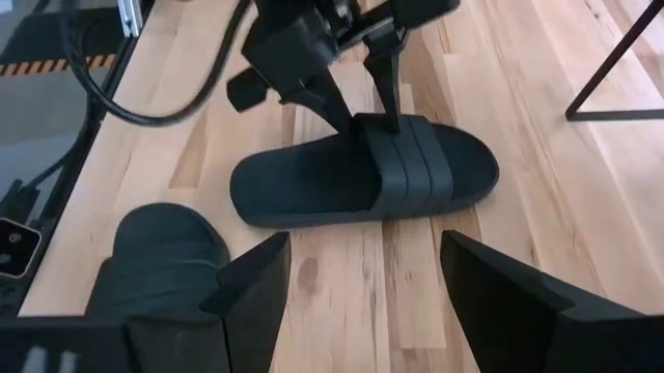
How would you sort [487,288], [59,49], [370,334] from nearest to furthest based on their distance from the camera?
[487,288]
[370,334]
[59,49]

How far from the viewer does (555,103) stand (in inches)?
14.50

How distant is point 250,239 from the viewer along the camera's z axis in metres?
0.31

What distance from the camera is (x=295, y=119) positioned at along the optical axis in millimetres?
376

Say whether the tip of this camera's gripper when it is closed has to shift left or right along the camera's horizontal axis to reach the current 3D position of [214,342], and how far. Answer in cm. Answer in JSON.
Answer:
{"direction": "left", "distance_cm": 3.1}

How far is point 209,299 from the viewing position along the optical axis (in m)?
0.06

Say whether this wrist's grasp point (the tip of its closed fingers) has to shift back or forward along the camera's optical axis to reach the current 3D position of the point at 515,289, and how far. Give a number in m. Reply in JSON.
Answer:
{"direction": "back", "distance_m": 0.041}

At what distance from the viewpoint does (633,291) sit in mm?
270

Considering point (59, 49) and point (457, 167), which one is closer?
point (457, 167)

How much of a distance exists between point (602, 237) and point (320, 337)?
25.9 cm

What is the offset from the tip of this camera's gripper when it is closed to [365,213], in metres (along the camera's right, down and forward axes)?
(0.012, 0.004, 0.179)

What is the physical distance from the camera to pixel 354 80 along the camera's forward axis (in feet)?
1.32

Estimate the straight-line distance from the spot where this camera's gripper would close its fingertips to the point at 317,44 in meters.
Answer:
0.15

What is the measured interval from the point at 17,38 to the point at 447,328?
66.4 centimetres

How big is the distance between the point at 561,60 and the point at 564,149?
0.13 metres

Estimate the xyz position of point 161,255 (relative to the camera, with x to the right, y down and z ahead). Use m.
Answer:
(-0.135, 0.051, 0.253)

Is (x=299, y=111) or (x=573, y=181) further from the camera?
(x=299, y=111)

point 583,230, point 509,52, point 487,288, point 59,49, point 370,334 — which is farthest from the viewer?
point 59,49

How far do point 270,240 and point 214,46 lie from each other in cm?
43.0

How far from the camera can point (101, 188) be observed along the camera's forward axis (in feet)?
1.13

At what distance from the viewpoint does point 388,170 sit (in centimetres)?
26.4

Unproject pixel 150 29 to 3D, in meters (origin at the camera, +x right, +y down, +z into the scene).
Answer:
(-0.267, -0.225, 0.471)

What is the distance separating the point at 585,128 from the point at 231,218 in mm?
373

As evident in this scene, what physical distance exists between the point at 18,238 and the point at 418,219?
0.35m

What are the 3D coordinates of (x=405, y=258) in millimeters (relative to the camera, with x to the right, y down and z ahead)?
(57, 62, 294)

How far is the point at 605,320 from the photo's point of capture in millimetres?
49

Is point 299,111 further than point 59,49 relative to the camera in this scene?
No
